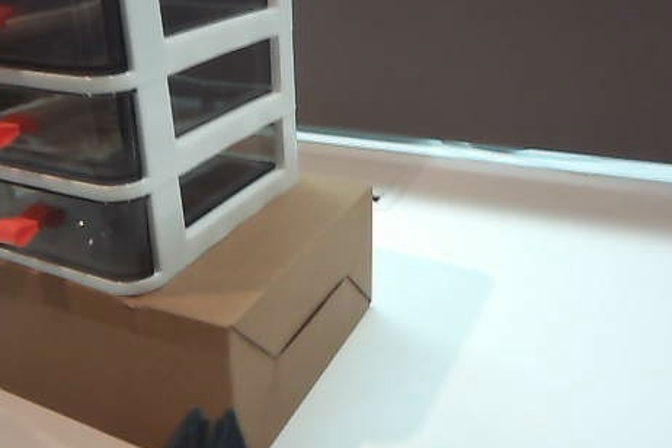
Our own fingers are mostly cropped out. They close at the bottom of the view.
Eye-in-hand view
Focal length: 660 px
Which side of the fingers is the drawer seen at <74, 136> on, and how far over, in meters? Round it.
Roughly 0.09 meters to the left.
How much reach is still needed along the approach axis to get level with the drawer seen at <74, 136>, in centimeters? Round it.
The drawer seen at <74, 136>: 20 centimeters.
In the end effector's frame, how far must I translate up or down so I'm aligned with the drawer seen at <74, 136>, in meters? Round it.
Go 0.06 meters down.
